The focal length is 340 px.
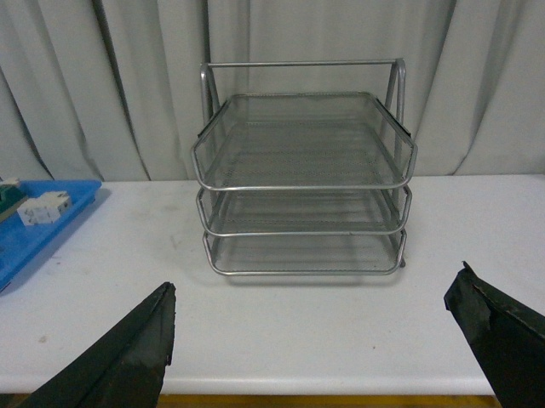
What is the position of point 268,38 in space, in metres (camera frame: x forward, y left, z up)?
(0.601, 0.008, 0.303)

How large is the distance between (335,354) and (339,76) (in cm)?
48.6

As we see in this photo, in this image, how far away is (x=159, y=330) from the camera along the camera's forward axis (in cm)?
8.7

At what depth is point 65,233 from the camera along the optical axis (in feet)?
1.970

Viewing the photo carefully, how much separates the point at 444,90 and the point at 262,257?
1.502 ft

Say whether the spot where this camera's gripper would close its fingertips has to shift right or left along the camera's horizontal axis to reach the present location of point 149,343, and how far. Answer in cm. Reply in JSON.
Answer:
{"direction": "left", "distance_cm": 3.8}

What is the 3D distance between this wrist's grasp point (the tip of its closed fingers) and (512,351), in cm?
5.4

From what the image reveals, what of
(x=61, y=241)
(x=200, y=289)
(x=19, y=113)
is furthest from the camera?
(x=19, y=113)

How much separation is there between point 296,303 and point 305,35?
458 millimetres

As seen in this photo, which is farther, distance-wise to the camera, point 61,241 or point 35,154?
point 35,154

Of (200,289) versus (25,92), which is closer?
(200,289)

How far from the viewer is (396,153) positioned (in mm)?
456

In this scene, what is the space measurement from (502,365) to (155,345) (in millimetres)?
85

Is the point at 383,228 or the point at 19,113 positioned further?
the point at 19,113

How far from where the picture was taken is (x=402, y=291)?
1.497 ft

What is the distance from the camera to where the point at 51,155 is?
74.0cm

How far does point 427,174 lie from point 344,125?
21.9 centimetres

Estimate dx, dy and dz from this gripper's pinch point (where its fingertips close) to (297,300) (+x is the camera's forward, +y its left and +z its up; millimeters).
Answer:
(348, -25, -100)

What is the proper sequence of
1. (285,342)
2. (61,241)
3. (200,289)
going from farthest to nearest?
(61,241) → (200,289) → (285,342)

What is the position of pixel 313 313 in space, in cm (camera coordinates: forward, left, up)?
(42.9, -5.2, -13.3)

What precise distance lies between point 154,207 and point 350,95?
1.430 ft

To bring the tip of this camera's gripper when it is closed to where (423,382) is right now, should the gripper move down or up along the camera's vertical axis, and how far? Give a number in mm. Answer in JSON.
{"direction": "down", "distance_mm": 158}

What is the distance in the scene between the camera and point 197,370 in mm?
367

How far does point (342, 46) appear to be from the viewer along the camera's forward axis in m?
0.603

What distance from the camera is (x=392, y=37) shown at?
0.593 meters

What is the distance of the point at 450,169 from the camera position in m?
0.718

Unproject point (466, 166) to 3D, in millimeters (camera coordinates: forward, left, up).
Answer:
(710, -407, 89)
